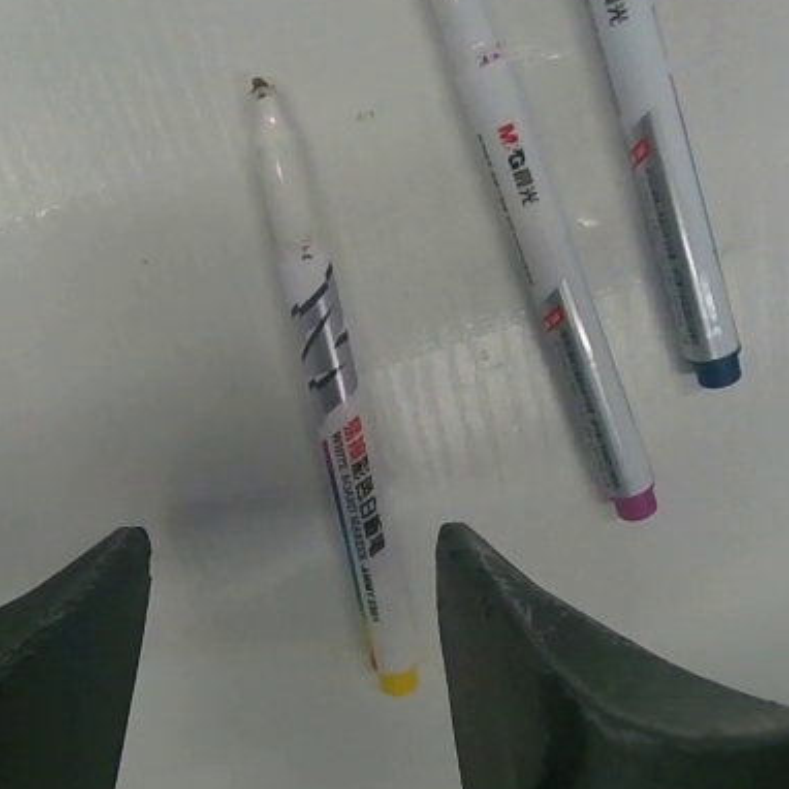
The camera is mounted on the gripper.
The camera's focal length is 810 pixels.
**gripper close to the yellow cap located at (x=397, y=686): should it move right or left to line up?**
Right

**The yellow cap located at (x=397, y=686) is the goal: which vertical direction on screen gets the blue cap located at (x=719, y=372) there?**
Down

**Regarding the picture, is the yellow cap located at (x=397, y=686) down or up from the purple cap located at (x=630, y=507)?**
Down

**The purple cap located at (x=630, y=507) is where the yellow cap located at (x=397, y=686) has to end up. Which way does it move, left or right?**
Right

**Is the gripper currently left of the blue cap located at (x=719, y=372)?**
Yep

